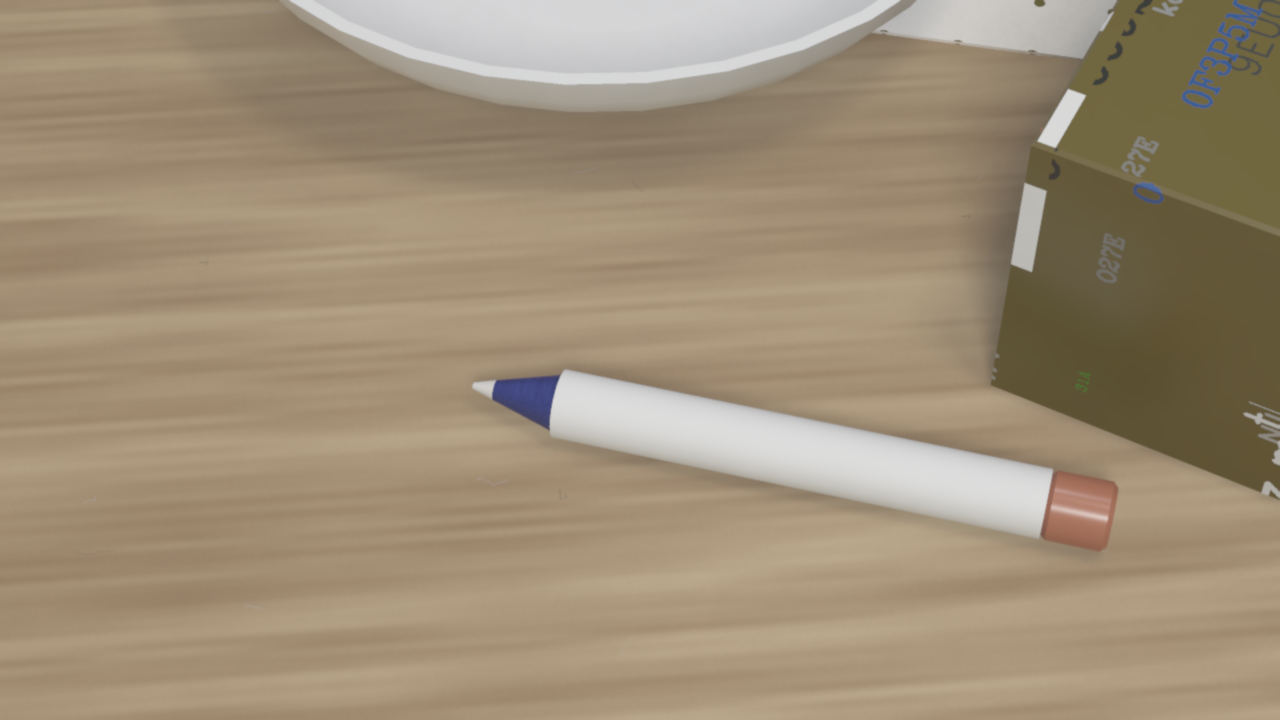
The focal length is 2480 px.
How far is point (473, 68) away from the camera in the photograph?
0.490 meters

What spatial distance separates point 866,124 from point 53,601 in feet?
0.661

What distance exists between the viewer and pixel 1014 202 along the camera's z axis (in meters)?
0.527

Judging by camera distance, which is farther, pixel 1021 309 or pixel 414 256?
pixel 414 256

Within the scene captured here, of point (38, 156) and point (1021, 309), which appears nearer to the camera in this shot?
point (1021, 309)

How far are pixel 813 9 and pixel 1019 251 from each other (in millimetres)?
110

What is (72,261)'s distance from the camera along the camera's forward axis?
0.518 metres

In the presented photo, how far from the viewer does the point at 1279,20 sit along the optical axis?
45.8cm

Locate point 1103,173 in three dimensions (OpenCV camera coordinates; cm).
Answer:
(8.2, -3.3, 43.6)

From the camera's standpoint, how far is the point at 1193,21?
45.8 centimetres

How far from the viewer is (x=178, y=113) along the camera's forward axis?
54.5 centimetres

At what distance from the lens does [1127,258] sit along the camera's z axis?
44.9 cm

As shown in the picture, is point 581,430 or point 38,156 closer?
point 581,430

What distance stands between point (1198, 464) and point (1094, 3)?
13.1 cm

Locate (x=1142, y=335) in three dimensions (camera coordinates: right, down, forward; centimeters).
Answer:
(9.4, -0.5, 46.2)

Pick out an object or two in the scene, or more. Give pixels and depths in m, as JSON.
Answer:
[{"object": "marker", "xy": [816, 456], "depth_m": 0.470}]

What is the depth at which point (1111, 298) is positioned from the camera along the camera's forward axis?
0.458 metres

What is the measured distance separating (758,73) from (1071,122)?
0.078 metres
